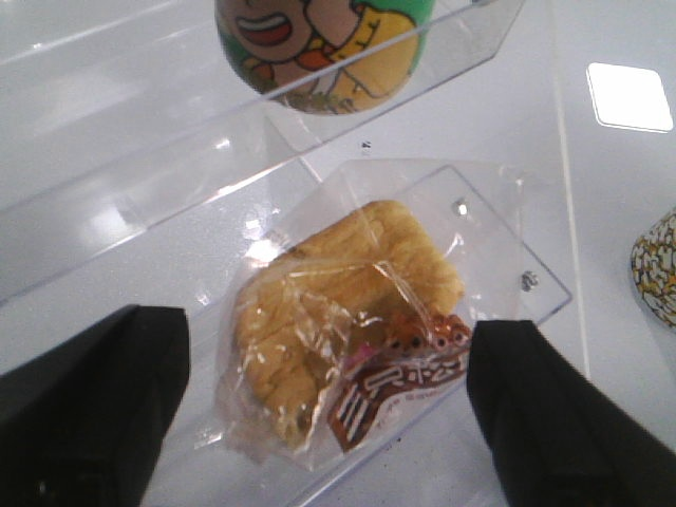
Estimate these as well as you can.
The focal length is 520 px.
Query: I'd like the distance from the camera to point (345,221). I need it in centimeters.
Result: 16.7 cm
Query: Depth to point (611,201), please. I need it in centimeters.
Result: 40.4 cm
Query: Need depth of point (298,485) from the camera. I need it in centimeters.
Result: 28.5 cm
Query: Who's farther from the camera here, point (129,450) or point (571,97)?
Result: point (571,97)
Query: Find the distance between point (579,94) and the camera. I need it in centimeters.
Result: 45.6 cm
Query: Is point (27,89) less than 20 cm from the camera?
Result: no
